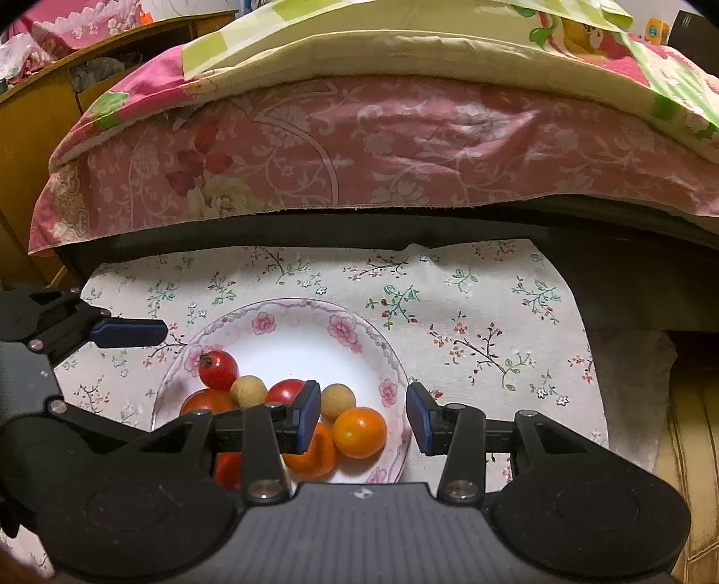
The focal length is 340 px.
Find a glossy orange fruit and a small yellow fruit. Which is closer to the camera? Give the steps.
Glossy orange fruit: at (360, 428), depth ~ 17.9 cm
Small yellow fruit: at (248, 392), depth ~ 21.2 cm
Comparison: 17.9 < 21.2
Closer: glossy orange fruit
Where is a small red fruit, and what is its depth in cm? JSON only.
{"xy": [218, 369], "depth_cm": 21.4}
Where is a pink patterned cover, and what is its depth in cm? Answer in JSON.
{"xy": [330, 143], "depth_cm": 25.1}
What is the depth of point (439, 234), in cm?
29.3
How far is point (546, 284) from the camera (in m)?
0.27
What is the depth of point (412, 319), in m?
0.26
